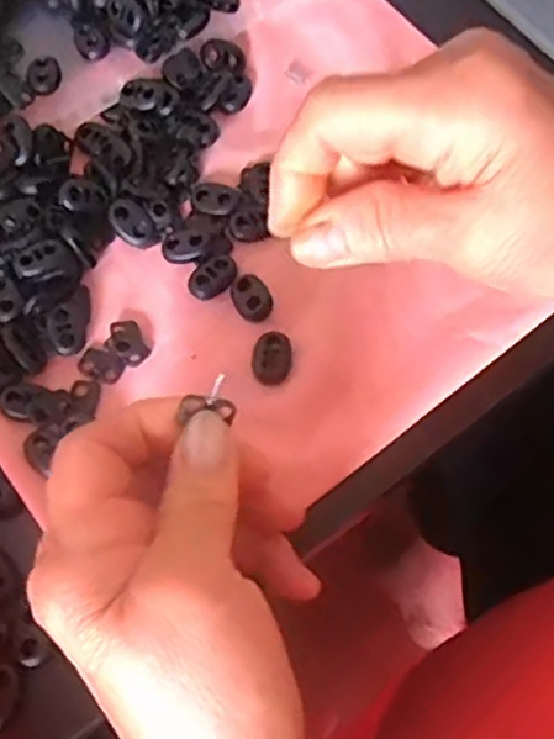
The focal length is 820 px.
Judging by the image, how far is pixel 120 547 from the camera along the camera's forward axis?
0.756 feet

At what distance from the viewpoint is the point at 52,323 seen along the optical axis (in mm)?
328

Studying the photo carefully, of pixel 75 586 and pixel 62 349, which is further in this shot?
pixel 62 349

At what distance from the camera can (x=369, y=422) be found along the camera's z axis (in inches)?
12.20

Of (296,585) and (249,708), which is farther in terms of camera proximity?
(296,585)

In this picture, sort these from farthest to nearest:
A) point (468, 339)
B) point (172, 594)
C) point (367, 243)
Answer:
1. point (468, 339)
2. point (367, 243)
3. point (172, 594)

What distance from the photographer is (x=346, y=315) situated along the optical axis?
12.93 inches

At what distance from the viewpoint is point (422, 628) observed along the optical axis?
0.844 metres

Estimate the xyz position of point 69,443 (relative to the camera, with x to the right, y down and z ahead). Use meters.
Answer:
(-0.064, 0.023, 0.253)

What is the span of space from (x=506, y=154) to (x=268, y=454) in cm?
14.0

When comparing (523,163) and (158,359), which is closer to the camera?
(523,163)

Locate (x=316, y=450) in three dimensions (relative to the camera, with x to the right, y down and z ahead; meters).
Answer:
(0.015, 0.031, 0.307)

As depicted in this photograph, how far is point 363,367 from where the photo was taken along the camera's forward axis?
32.0cm

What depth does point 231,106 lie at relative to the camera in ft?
1.222

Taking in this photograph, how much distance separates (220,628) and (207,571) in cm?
1.5

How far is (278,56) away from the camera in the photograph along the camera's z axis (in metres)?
0.388

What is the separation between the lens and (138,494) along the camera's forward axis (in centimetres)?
26.2

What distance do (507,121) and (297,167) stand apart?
66 millimetres

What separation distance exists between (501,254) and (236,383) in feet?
0.410

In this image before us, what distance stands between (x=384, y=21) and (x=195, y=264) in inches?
6.09

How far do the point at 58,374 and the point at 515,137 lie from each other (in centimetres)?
19.3

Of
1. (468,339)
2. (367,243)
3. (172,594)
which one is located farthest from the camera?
(468,339)

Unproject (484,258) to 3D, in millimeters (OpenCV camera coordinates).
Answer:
(58, -31, 232)
